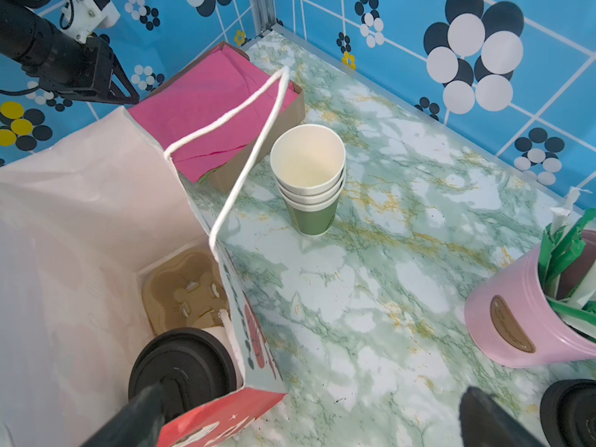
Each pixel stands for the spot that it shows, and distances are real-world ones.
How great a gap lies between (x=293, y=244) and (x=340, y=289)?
9.3 centimetres

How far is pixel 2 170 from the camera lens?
21.4 cm

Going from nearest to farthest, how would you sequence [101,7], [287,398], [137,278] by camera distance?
[287,398]
[137,278]
[101,7]

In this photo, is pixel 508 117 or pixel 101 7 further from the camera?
pixel 508 117

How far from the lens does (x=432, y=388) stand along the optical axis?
1.200 ft

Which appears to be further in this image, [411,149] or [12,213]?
[411,149]

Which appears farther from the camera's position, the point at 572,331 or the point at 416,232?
the point at 416,232

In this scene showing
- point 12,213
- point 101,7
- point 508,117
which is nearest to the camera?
point 12,213

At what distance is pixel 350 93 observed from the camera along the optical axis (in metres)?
0.600

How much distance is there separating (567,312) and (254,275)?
13.42 inches

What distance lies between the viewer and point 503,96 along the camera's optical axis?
0.477 m

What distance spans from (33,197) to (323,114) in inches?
17.96

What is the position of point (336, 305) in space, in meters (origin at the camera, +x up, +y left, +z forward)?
(-0.106, -0.054, 0.416)

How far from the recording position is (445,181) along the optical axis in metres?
0.499

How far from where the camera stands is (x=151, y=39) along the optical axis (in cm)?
60.6

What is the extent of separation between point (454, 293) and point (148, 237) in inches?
15.66

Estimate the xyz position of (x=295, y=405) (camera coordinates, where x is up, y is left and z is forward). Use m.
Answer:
(-0.205, 0.003, 0.364)

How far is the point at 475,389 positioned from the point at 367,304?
0.337 m

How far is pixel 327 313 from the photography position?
41.2cm

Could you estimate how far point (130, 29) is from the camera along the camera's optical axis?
0.567 meters

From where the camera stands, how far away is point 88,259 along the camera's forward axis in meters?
0.298

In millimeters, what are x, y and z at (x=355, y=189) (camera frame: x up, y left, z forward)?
(51, -95, 501)

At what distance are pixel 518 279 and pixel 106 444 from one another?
33.6 cm
